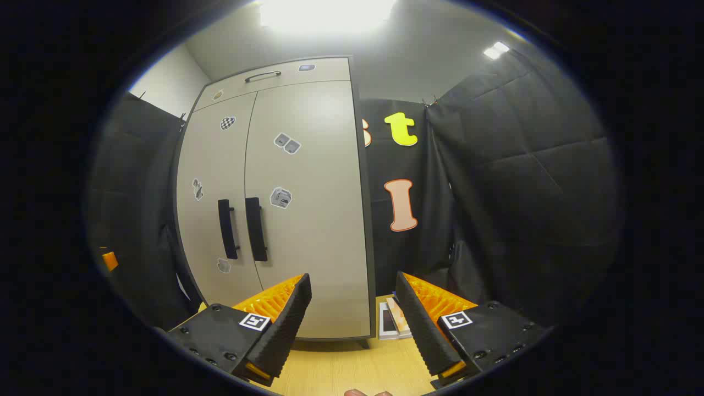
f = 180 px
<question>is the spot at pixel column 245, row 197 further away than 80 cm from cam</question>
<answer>no</answer>
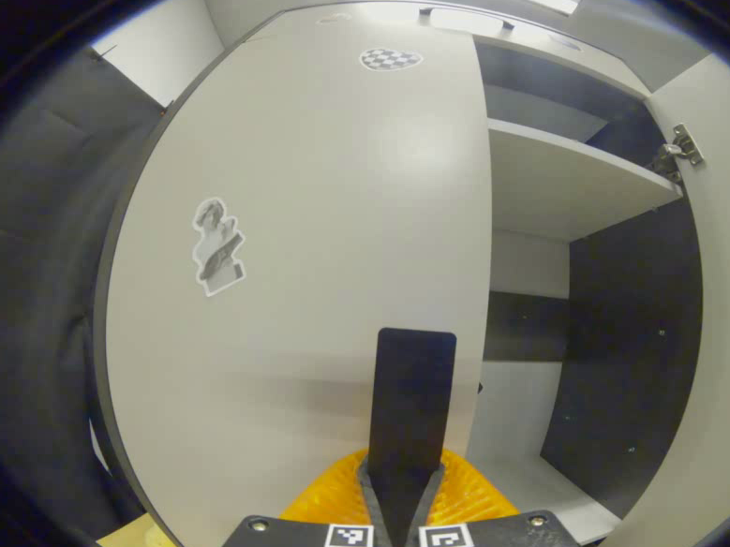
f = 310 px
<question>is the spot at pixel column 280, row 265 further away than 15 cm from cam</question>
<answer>no</answer>
